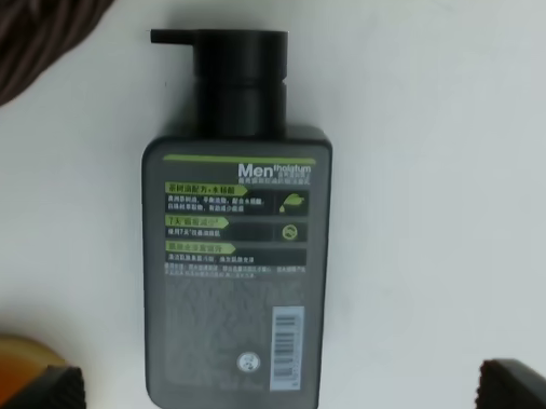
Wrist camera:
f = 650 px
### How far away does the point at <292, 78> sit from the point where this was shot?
approximately 25.4 cm

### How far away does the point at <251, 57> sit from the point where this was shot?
approximately 21.7 cm

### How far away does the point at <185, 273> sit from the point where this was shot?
approximately 22.7 cm

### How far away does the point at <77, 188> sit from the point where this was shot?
approximately 27.1 cm

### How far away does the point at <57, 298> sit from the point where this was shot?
approximately 28.5 cm

